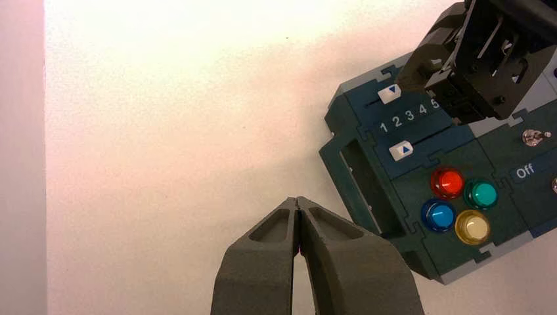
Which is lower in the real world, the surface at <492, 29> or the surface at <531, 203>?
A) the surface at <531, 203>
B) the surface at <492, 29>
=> A)
